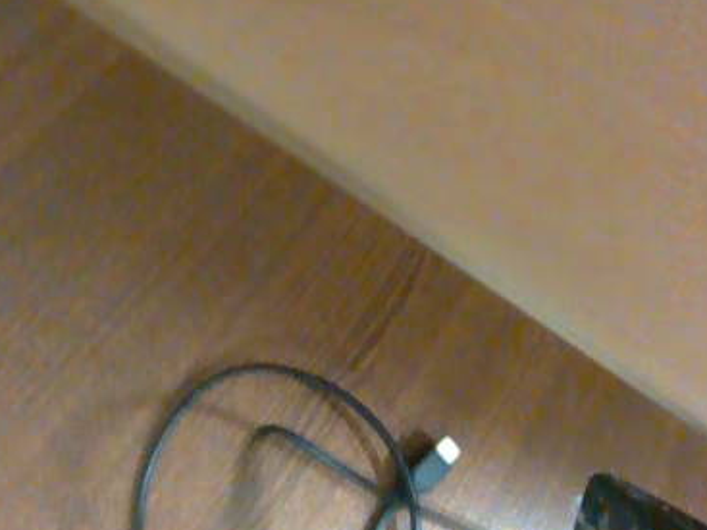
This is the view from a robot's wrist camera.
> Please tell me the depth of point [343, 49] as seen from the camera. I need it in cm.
34.8 cm.
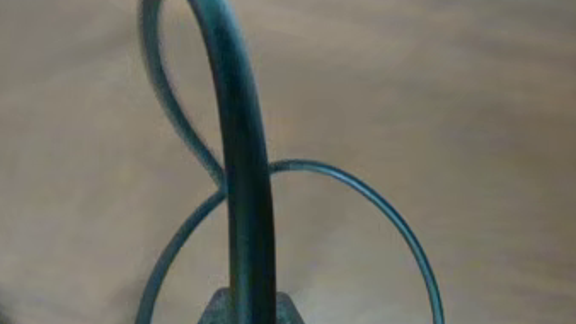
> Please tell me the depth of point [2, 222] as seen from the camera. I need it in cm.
37.3 cm.
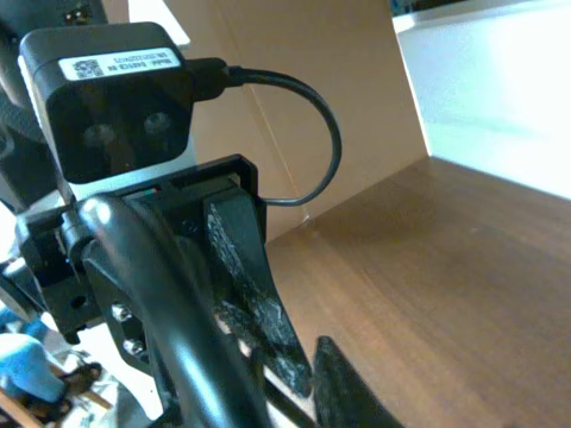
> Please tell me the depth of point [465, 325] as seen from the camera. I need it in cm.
61.7 cm.
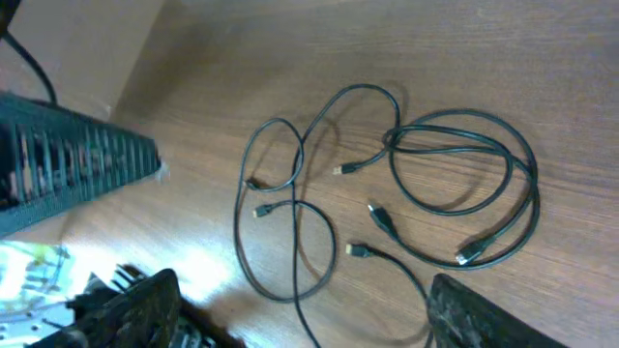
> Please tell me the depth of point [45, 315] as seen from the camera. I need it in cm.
38.0 cm.
